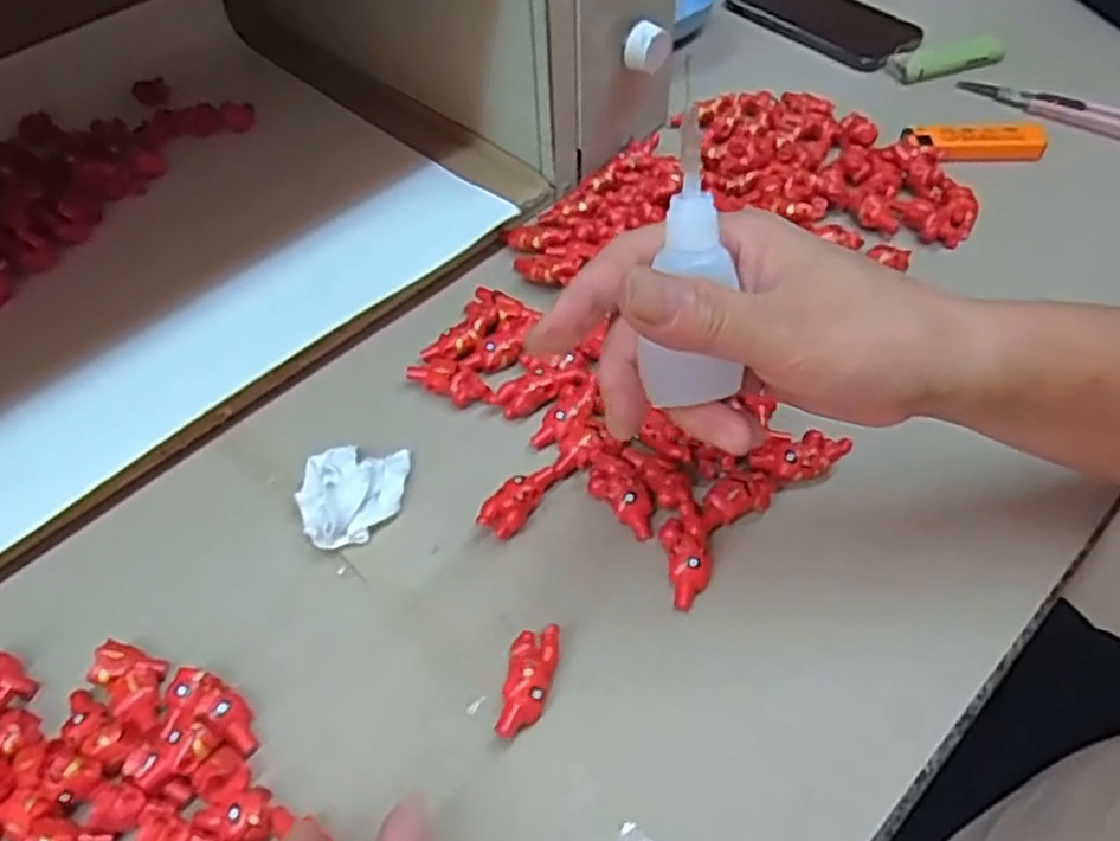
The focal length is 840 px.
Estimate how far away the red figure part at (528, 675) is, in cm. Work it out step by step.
Opposite edges: (530, 630), (509, 740)
Actual size ≈ 4.1 cm
Apparent size = √((530 - 509)² + (740 - 630)²) = 112 px
Distance = focal length · actual size / apparent size = 840 · 4.1 / 112 = 30.7 cm
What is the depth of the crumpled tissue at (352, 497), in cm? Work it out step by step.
Opposite edges: (294, 493), (404, 493)
Actual size ≈ 4.7 cm
Apparent size = 404 - 294 = 110 px
Distance = focal length · actual size / apparent size = 840 · 4.7 / 110 = 35.9 cm
